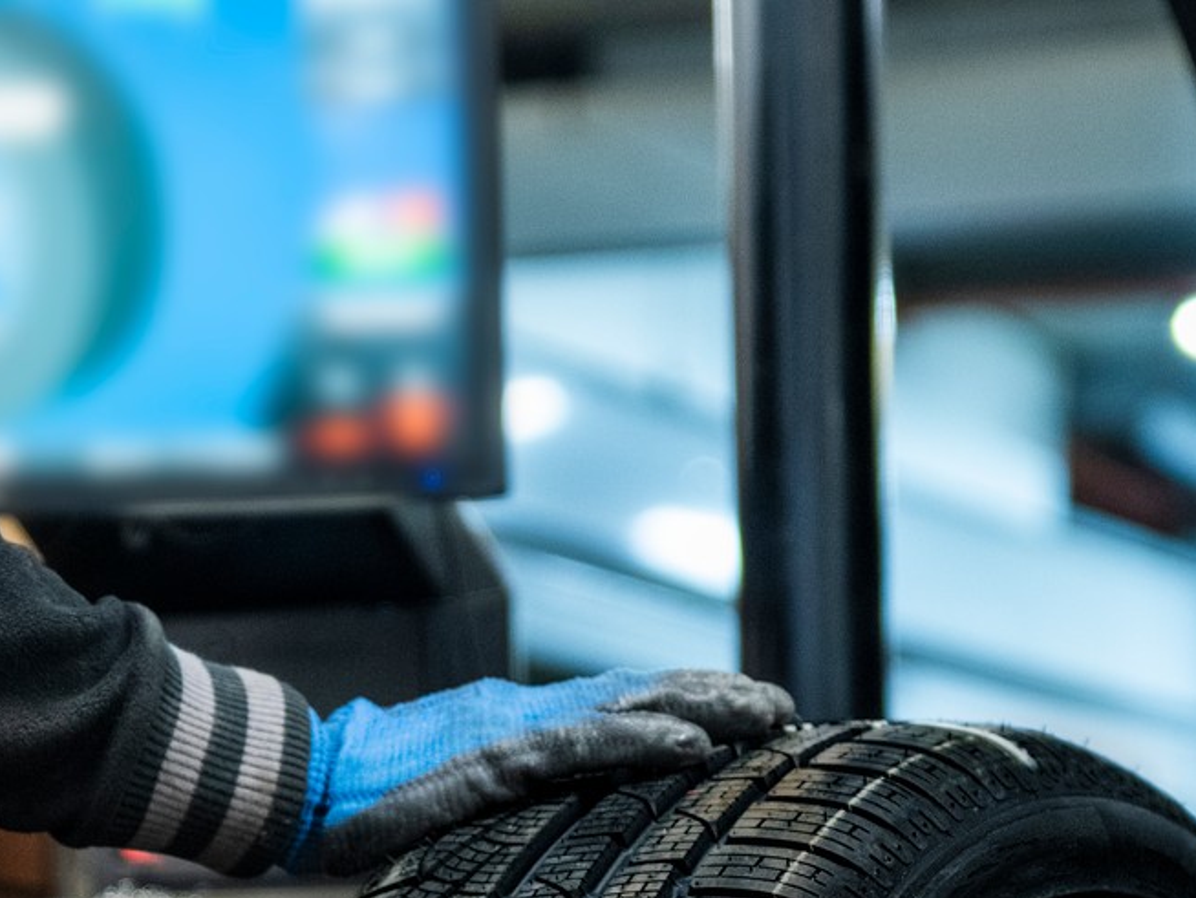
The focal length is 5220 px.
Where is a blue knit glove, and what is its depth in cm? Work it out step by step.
Location: (509, 752)
Edges: (309, 798), (776, 690)
Apparent size = sqrt((776 - 309)^2 + (798 - 690)^2) = 479 px
True size ≈ 17.9 cm
Distance = focal length * true size / apparent size = 5220 * 17.9 / 479 = 195.1 cm
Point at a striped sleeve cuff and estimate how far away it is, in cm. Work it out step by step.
Location: (214, 767)
Edges: (207, 862), (224, 668)
Apparent size = sqrt((224 - 207)^2 + (862 - 668)^2) = 195 px
True size ≈ 7.2 cm
Distance = focal length * true size / apparent size = 5220 * 7.2 / 195 = 192.7 cm
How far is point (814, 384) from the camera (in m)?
2.896
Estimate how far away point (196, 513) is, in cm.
299.2
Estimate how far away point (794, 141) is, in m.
2.891
